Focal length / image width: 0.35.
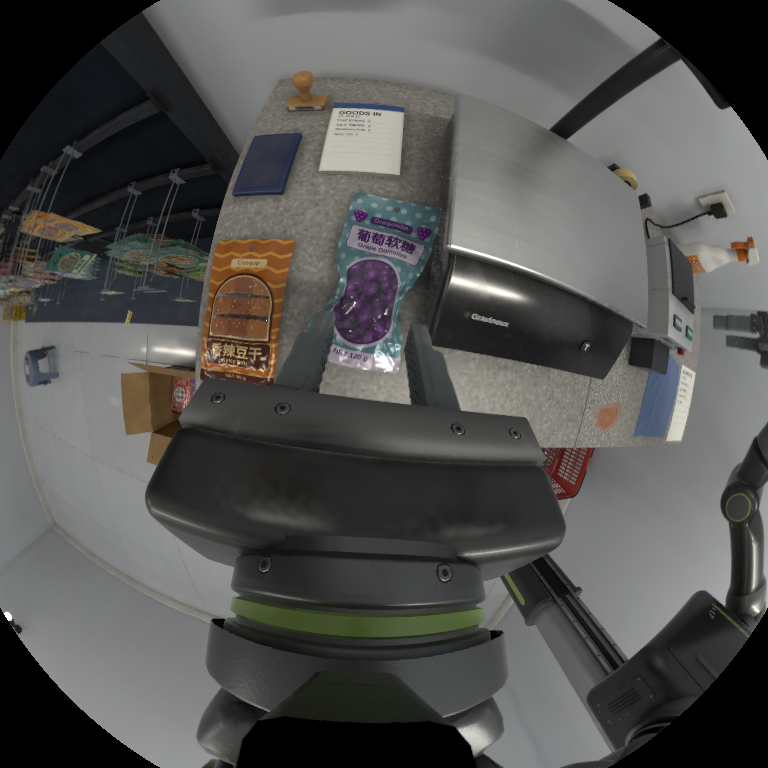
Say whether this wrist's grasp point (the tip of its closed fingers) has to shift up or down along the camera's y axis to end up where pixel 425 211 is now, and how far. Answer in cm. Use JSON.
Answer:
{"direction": "up", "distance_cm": 17.0}

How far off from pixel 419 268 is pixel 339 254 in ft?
0.289

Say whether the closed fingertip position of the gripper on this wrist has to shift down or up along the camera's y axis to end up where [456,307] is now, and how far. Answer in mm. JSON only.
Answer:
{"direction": "up", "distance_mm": 43}

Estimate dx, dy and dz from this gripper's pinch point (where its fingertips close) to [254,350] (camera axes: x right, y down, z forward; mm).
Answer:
(-144, -7, 128)

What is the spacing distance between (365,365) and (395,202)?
0.203 m

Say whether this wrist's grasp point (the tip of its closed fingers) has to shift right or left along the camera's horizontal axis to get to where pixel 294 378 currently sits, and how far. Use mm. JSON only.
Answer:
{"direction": "left", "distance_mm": 26}

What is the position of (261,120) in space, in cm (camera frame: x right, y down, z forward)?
(-18.8, -40.5, 23.6)

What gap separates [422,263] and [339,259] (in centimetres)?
9.0

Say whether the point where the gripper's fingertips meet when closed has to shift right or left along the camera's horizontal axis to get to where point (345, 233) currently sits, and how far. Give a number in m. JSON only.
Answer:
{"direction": "left", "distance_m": 0.035}

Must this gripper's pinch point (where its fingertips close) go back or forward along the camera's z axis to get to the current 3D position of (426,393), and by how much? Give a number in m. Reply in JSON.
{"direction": "back", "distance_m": 0.053}

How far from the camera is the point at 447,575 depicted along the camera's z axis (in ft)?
0.125

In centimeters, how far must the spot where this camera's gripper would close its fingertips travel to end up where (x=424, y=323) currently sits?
15.2

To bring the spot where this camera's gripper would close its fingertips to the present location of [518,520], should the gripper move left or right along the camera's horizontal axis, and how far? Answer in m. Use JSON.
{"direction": "right", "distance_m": 0.041}

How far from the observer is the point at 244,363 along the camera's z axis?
0.289 meters

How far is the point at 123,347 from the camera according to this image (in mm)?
1033

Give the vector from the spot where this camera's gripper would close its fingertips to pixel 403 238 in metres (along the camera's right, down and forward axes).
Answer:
(0.030, -0.134, 0.115)

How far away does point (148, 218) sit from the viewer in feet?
1.795

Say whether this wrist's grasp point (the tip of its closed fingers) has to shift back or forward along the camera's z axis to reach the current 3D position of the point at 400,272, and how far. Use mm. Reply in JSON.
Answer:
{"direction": "forward", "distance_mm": 107}

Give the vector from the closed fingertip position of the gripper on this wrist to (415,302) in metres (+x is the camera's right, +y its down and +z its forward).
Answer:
(0.046, -0.066, 0.150)

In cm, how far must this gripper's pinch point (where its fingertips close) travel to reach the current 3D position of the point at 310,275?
18.3
